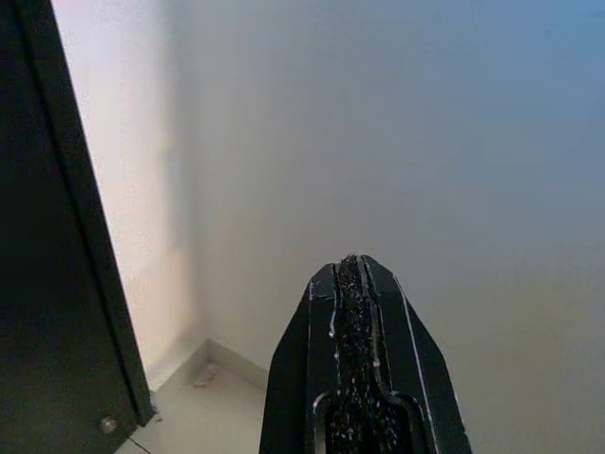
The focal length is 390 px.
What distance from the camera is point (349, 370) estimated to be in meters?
0.069

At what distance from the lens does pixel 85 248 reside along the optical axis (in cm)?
61.2

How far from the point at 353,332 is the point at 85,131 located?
59.9 centimetres

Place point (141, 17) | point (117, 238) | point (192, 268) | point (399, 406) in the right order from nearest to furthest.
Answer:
1. point (399, 406)
2. point (141, 17)
3. point (117, 238)
4. point (192, 268)

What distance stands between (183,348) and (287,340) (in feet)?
3.044

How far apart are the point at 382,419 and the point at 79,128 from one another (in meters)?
0.591

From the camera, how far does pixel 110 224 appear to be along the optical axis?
652 mm

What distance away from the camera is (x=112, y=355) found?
2.421ft

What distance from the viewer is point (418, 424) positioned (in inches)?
2.40

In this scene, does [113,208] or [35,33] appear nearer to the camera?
[35,33]

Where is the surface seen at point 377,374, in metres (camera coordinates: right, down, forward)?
(0.013, 0.026, 0.068)

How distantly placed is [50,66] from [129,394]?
64.1 cm

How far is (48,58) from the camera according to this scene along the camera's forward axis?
0.470 metres

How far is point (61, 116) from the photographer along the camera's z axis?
1.665 feet

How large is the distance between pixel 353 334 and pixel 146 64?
2.087 ft

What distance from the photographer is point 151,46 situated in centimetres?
59.2

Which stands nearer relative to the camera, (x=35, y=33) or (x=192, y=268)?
(x=35, y=33)

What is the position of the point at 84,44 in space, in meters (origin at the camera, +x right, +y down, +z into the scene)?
(-0.286, -0.239, 0.511)

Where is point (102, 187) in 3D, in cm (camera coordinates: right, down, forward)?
(-31.5, -6.1, 61.3)

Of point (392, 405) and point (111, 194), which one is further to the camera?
point (111, 194)

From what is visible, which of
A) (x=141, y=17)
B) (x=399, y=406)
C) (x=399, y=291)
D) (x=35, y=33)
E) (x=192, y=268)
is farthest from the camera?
(x=192, y=268)

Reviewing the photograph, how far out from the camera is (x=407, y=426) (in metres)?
0.061

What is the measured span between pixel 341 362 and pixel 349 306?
1.4 cm
